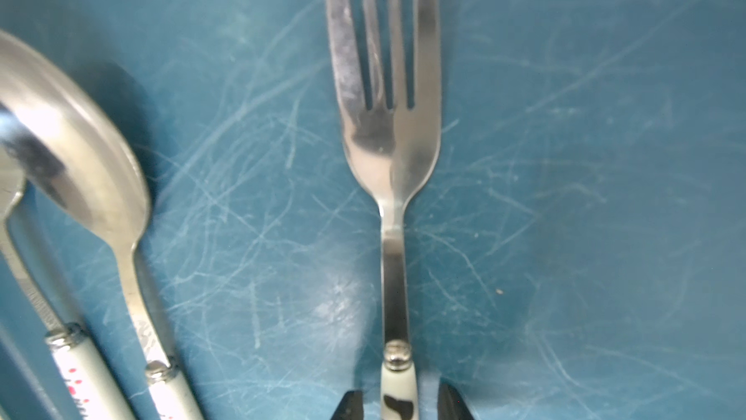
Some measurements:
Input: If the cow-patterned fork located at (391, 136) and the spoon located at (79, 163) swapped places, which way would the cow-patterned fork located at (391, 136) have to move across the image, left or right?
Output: left
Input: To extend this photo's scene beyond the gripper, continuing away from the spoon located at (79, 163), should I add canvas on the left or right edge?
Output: right
